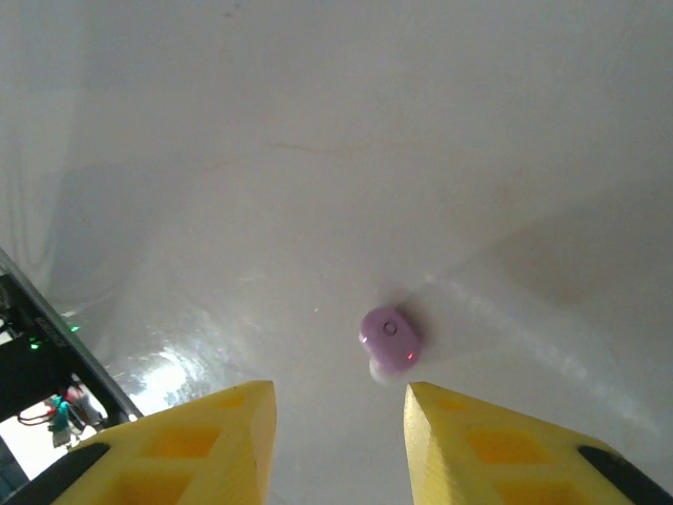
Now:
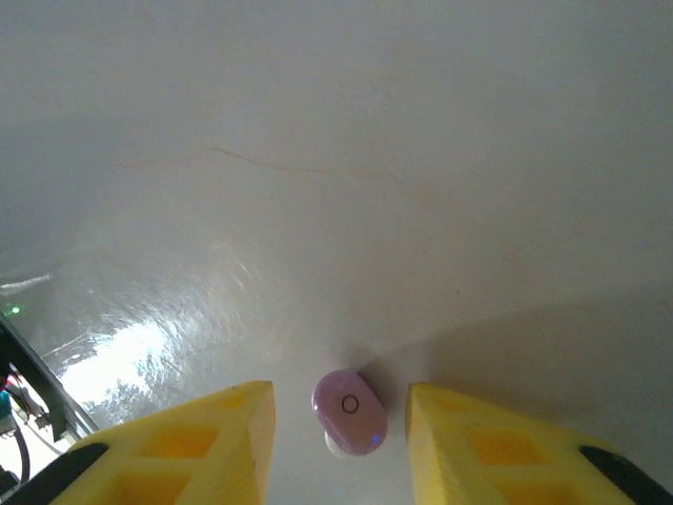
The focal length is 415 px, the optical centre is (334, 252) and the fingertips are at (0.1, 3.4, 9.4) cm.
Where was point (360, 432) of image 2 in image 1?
[399, 351]
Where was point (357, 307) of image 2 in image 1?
[391, 253]
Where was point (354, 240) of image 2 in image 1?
[387, 198]
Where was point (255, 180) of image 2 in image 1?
[308, 164]
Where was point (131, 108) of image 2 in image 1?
[207, 125]
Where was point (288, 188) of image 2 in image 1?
[335, 167]
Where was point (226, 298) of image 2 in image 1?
[285, 265]
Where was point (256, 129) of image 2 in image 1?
[309, 125]
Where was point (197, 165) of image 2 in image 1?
[261, 161]
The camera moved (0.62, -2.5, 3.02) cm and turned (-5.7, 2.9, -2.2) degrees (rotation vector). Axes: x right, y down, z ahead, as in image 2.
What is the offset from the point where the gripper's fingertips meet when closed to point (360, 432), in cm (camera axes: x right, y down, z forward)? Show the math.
Same point in image 1: (399, 351)
Lens distortion: small
Corrected for the turn = (399, 351) rotated by (5.7, -2.9, 2.2) degrees = (374, 310)
Shift in y = 310 - 432 = -122 px
Pixels from centre = 310 - 252 = 58 px
Depth = (focal length * move down - pixels from centre * move ahead) / shift = (415 * (-2.5) - 58 * 3.02) / (-122) = (-1037.5 - 175.16) / (-122) = -1212.66 / (-122) = 9.9 cm
Right of the camera = (x - centre x) * depth / focal length = (360 - 334) * 9.9 / 415 = 0.6 cm
Down from the camera = (y - centre y) * depth / focal length = (432 - 252) * 9.9 / 415 = 4.3 cm
Offset = (right, down, depth) - fingertips = (0.6, 4.3, 9.9) - (0.1, 3.4, 9.4) = (0.5, 0.9, 0.5) cm
Between the fingers? maybe
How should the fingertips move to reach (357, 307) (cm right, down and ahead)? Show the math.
Same point in image 1: (391, 253)
Lens distortion: small
Corrected for the turn = (391, 253) rotated by (5.7, -2.9, 2.2) degrees = (371, 213)
Shift in y = 213 - 307 = -94 px
Pixels from centre = 213 - 252 = -39 px
Depth = (focal length * move down - pixels from centre * move ahead) / shift = (415 * (-2.5) - (-39) * 3.02) / (-94) = (-1037.5 - (-117.78)) / (-94) = -919.72 / (-94) = 9.8 cm
Right of the camera = (x - centre x) * depth / focal length = (357 - 334) * 9.8 / 415 = 0.5 cm
Down from the camera = (y - centre y) * depth / focal length = (307 - 252) * 9.8 / 415 = 1.3 cm
Offset = (right, down, depth) - fingertips = (0.5, 1.3, 9.8) - (0.1, 3.4, 9.4) = (0.4, -2.1, 0.4) cm
Between the fingers? maybe
